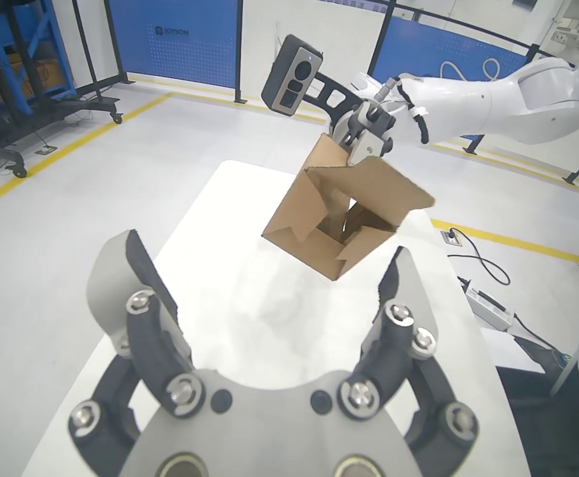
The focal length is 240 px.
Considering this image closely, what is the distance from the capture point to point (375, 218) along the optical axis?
0.587ft

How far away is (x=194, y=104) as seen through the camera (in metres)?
2.592

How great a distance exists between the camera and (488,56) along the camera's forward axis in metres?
2.194

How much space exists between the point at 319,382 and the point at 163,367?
4.2cm

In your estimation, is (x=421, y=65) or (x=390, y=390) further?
(x=421, y=65)

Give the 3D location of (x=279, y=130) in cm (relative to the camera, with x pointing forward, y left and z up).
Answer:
(241.1, 10.6, 112.7)

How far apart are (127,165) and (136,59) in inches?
84.22

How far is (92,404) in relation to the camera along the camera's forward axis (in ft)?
0.186

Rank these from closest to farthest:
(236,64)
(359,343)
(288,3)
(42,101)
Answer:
(359,343) < (42,101) < (288,3) < (236,64)

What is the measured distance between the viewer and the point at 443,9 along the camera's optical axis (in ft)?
9.192

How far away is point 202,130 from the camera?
2143 millimetres

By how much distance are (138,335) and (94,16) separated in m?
3.798

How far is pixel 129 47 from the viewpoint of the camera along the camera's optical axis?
2525mm

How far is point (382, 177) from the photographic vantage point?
0.113 m

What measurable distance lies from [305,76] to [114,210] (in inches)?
56.37

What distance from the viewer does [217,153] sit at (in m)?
1.885

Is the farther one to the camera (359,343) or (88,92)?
(88,92)

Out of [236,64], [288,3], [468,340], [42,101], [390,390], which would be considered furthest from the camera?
[236,64]

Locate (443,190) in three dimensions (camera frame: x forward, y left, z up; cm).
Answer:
(209.8, -135.6, 42.4)

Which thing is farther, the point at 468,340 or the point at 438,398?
the point at 468,340

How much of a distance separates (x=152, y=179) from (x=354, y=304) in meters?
1.588

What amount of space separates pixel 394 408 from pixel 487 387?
17.5cm

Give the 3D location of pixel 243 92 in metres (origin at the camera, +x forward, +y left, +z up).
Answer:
(2.796, 0.557, 1.793)
